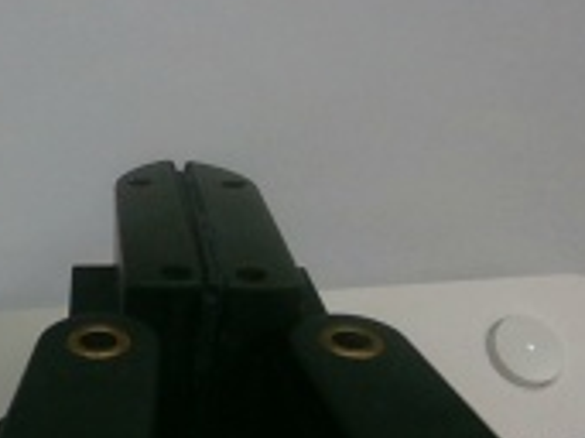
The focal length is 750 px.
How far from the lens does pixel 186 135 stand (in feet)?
0.685

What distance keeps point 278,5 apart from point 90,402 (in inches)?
7.92

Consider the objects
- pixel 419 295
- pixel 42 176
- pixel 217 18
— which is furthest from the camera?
pixel 217 18

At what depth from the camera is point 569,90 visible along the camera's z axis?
255 mm

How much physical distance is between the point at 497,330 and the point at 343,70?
0.342 feet

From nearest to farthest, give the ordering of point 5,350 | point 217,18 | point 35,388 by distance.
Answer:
1. point 35,388
2. point 5,350
3. point 217,18

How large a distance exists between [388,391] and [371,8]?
0.663ft

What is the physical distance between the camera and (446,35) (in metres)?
0.255

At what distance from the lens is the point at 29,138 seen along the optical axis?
194mm

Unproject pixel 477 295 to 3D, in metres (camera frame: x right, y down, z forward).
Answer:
(0.037, 0.016, 0.167)

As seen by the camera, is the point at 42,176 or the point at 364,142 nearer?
the point at 42,176

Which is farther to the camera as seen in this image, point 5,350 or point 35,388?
point 5,350

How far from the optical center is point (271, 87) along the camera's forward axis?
0.741 feet

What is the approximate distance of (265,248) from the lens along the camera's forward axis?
0.091 metres

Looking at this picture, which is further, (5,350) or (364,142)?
(364,142)

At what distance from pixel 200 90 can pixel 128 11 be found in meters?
0.037

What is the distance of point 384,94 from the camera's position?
0.236 metres

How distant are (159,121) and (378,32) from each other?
81 millimetres

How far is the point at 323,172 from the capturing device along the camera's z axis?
21.4 cm

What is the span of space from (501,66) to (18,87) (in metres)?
0.149

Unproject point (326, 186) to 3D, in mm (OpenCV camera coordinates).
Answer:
(8, -9, 212)

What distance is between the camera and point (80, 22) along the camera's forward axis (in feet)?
0.727

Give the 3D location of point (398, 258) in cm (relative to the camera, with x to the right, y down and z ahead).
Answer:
(2.6, 1.1, 20.5)
